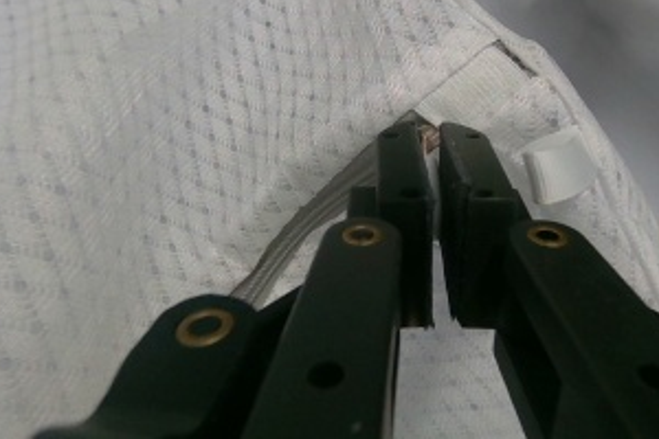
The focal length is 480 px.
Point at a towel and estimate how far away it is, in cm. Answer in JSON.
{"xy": [148, 99], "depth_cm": 13.9}
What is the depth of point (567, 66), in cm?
21.1
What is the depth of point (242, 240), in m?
0.126
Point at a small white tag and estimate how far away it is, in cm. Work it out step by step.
Position in the image: (559, 165)
Opposite edges: (548, 134), (570, 198)
Size in pixels = √((570 - 548)² + (198 - 134)²) = 68 px
True size ≈ 1.9 cm
Depth = focal length × true size / size in pixels = 480 × 1.9 / 68 = 13.4 cm
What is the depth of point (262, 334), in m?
0.063
